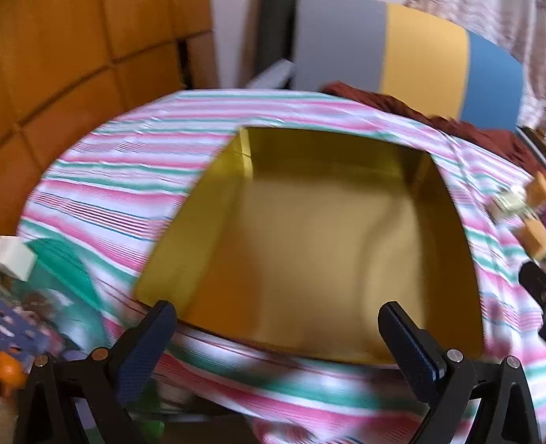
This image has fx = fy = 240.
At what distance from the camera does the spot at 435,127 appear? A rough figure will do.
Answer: 45 cm
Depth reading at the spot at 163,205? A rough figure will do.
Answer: 29 cm
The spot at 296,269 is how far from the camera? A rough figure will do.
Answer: 23 cm
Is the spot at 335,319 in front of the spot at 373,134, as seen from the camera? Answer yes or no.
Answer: yes
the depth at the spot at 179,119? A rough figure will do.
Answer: 47 cm
